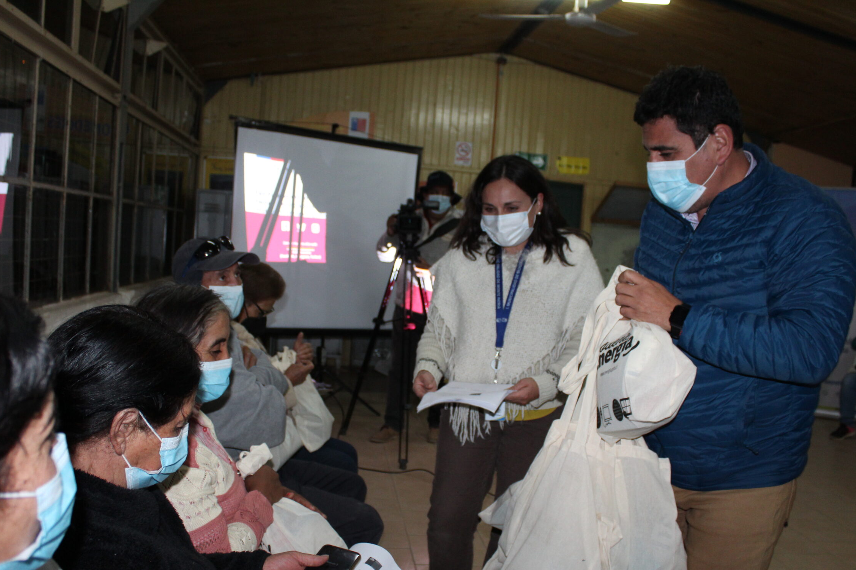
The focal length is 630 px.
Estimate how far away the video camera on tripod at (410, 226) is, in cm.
371.3
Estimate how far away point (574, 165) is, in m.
7.340
